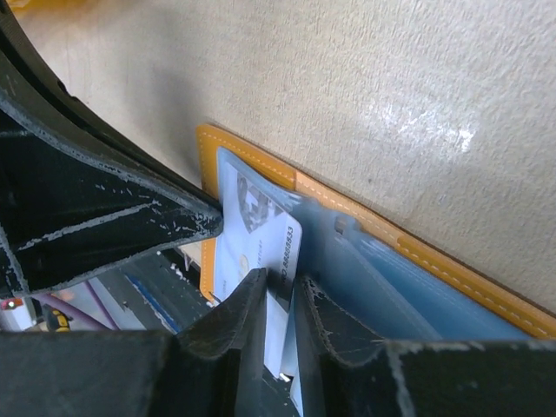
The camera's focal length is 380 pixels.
- Checking: how far is pixel (421, 57) from pixel (278, 104) in centimeters? A rough figure will do. Leave out the unit.
= 5
- Find the difference in distance from the camera, pixel (201, 233) versus pixel (278, 104). In centimeters, please. A rough figure will do. Leave out the unit.
= 4
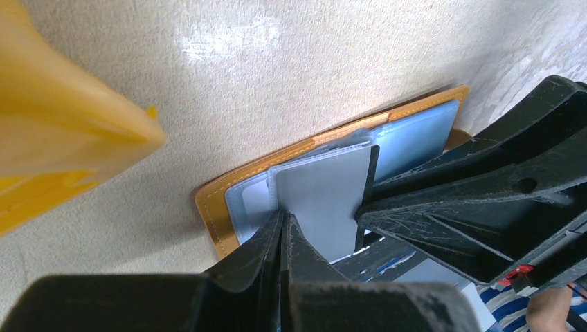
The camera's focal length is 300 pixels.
- Checking: how far is pixel (556, 95) from pixel (564, 37) in centimeters? A rough figure will do. Leave out the unit.
= 12
- Find the difference in distance from the camera, pixel (564, 37) versus pixel (504, 279). In centimeters, please. A rough figure will do. Leave out the unit.
= 6
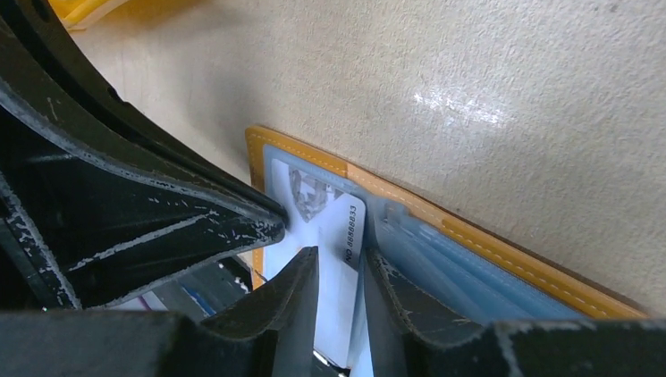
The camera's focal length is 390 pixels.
- Checking: how far is pixel (419, 100) from pixel (10, 206) in centimeters? A rough figure will do. Leave out the unit.
= 12
- Find the difference in distance from the camera, pixel (219, 251) versus pixel (488, 142). In centimeters, please. A rough figure will do. Leave out the unit.
= 6
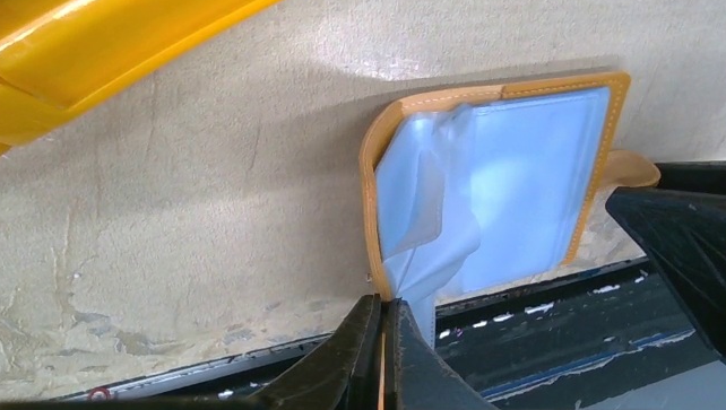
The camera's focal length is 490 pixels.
- Checking: how far is pixel (260, 228) from pixel (371, 321) in centimeters? A rough figure will do. Leave out the unit.
= 9
- Find the difference in distance from the camera, pixel (628, 90) versus pixel (259, 6). In centimeters, please. A rough figure will do. Leave out the unit.
= 8
